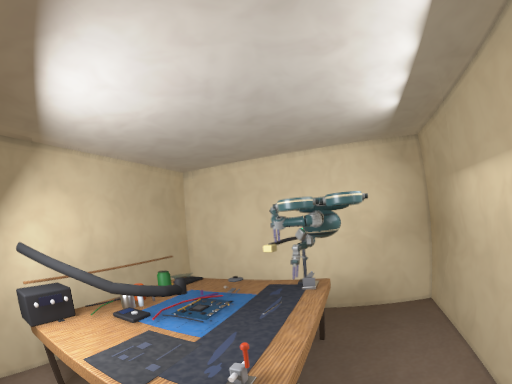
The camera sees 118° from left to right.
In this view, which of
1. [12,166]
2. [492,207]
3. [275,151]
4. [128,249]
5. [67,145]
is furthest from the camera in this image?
[275,151]

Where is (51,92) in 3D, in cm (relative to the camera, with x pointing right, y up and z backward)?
(-143.0, 69.6, -122.4)

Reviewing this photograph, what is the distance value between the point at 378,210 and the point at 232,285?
2.199 meters

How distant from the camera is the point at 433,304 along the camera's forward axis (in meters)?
2.528

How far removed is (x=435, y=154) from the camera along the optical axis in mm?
2435

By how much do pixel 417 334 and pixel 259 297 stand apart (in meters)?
1.796

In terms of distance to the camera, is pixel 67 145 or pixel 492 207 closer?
pixel 492 207

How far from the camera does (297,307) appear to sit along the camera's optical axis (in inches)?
70.32

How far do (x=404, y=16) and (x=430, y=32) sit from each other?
0.257m

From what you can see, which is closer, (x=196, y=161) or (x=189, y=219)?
(x=196, y=161)

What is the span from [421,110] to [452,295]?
82.42 inches

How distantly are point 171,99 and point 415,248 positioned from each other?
11.392 feet

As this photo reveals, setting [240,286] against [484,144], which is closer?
[484,144]

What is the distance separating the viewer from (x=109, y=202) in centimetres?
286.6

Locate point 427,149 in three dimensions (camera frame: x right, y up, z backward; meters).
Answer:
(2.256, 0.559, -2.700)

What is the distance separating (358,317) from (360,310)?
0.797ft

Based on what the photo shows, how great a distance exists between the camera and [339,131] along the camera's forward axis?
2.860 m

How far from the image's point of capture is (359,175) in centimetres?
332.3

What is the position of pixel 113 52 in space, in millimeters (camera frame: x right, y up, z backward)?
(-786, 770, -1064)

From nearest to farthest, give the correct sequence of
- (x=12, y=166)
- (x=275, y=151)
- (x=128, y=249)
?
(x=12, y=166), (x=128, y=249), (x=275, y=151)

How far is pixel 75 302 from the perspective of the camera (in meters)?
2.120

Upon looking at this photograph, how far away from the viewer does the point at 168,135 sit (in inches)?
98.41

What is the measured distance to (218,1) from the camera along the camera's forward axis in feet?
2.853
